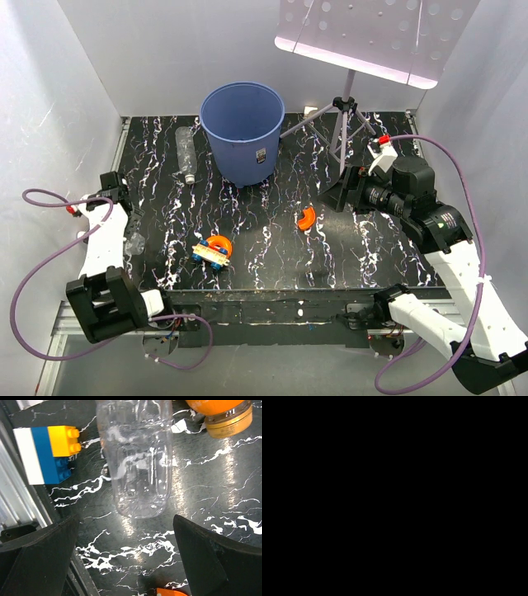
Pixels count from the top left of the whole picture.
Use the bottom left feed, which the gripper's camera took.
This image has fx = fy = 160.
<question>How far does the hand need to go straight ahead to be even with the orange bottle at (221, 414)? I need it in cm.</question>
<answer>~7.4 cm.</answer>
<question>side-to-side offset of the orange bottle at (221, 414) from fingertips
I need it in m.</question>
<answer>0.089 m to the right.</answer>
